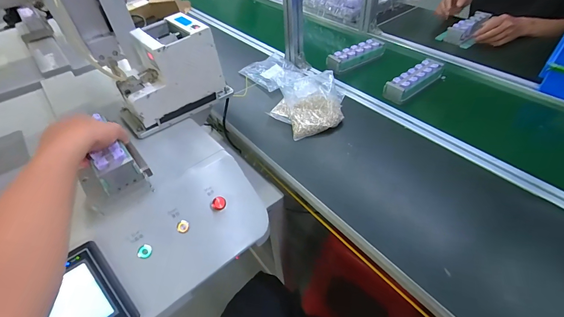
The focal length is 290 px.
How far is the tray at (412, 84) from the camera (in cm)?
82.4
